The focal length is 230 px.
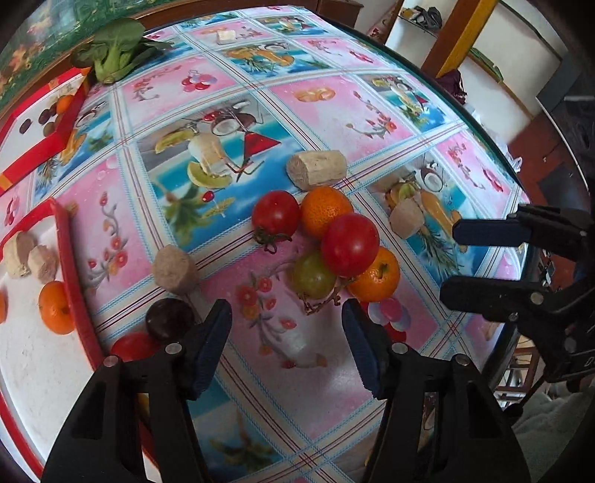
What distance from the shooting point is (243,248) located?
14.6 centimetres

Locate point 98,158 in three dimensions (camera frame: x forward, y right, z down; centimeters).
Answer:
(15.4, -18.2, -8.3)

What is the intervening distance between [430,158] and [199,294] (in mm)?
263

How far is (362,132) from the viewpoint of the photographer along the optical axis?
20.3 cm

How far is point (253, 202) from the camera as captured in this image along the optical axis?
0.158 metres

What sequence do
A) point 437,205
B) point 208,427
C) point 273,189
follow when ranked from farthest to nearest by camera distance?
point 437,205, point 273,189, point 208,427

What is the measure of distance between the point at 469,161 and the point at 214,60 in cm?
37.9

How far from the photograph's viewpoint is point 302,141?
0.185 metres

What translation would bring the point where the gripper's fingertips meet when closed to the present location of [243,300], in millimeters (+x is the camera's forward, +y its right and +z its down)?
(4, -26, -1)

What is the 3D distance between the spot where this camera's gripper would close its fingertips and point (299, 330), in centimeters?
2.0

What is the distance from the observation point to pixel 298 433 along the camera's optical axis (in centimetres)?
10.8

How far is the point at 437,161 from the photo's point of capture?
8.28 inches

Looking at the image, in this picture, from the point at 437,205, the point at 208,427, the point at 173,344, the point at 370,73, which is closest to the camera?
the point at 173,344

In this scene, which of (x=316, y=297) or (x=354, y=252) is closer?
(x=354, y=252)

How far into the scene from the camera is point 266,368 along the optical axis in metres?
0.122

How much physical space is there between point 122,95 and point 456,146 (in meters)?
0.451

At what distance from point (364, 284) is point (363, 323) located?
35mm

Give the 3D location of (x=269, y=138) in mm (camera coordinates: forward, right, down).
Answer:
(181, -15, -91)

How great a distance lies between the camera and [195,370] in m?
0.066

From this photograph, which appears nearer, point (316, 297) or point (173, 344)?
point (173, 344)

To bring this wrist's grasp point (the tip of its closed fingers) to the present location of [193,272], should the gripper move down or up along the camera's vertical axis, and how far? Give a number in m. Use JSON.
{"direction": "up", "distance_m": 0.019}

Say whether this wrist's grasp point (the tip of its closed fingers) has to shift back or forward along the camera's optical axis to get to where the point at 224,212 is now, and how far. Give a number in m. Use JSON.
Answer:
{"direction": "forward", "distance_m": 0.022}

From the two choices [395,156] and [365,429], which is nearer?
[365,429]

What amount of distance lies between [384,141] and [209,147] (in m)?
0.170

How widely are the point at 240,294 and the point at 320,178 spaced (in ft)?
0.299

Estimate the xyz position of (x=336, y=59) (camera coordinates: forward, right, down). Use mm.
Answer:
(266, 79, -289)

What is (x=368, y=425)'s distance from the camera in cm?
11.1
